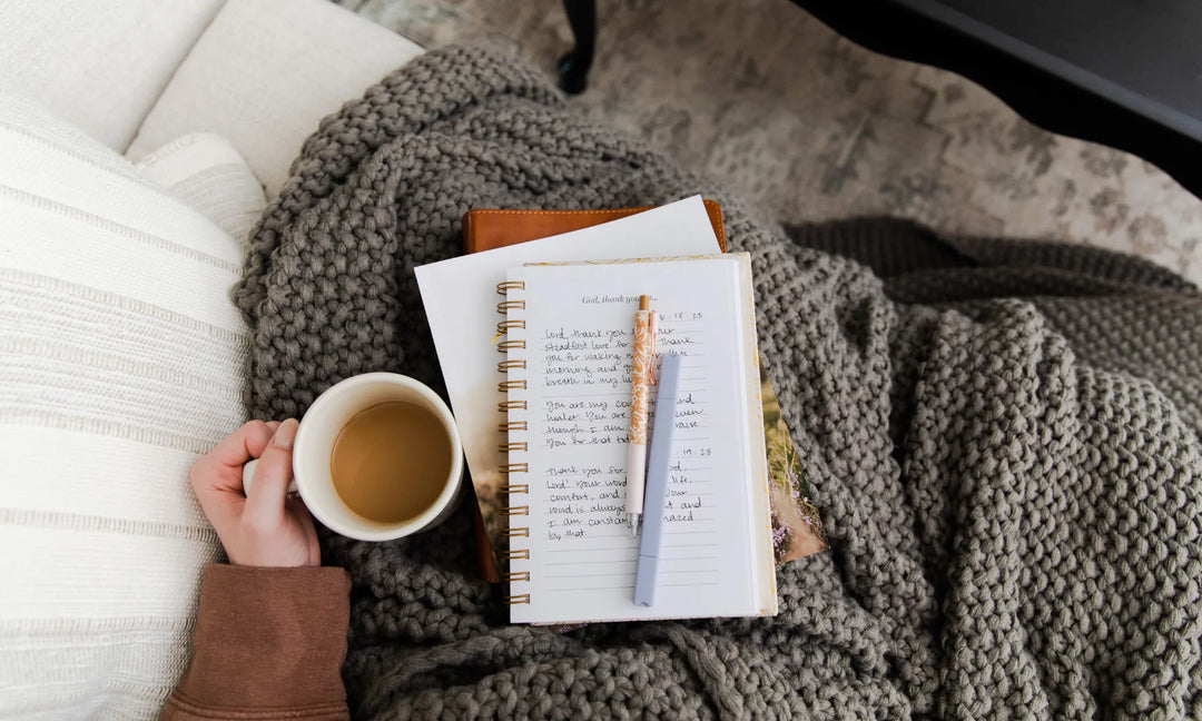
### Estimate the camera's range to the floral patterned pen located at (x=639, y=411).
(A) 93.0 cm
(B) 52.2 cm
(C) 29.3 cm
B

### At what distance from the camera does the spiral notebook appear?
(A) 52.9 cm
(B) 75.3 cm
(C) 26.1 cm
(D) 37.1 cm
A

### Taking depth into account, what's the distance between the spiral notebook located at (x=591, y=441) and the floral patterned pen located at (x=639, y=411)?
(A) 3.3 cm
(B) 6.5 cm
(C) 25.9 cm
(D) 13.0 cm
A

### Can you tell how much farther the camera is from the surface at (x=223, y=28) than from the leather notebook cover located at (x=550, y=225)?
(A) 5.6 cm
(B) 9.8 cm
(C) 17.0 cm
B

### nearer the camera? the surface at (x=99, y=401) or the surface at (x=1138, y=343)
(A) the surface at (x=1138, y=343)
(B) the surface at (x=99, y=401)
B

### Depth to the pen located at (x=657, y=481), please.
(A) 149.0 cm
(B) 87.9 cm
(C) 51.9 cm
C

